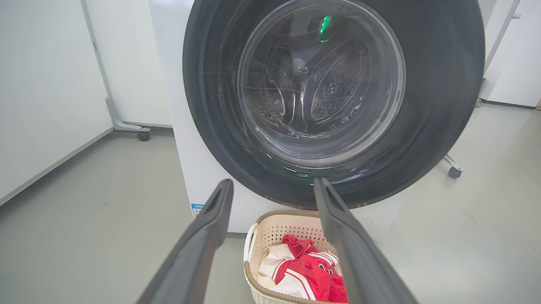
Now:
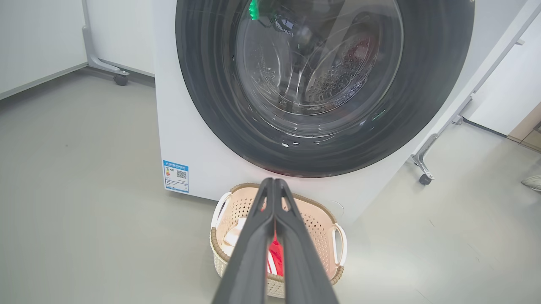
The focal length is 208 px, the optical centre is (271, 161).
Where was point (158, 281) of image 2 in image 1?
out of view
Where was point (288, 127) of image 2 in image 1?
[299, 152]
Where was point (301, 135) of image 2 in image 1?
[312, 158]
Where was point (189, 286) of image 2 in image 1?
out of view
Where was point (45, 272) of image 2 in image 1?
out of view
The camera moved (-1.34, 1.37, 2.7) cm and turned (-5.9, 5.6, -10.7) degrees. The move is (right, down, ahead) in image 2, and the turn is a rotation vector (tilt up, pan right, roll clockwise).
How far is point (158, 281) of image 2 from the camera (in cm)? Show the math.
Match in image 1: out of view, so can't triangulate
Estimated depth ≈ 41.2 cm
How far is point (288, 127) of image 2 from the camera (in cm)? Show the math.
Match in image 1: (299, 152)
Lens distortion: small
Corrected for the turn = (299, 152) rotated by (5.9, -5.6, 10.7) degrees = (282, 134)
Disparity in y = 134 - 127 = 7 px, too small to triangulate
Estimated depth ≈ 47.0 cm
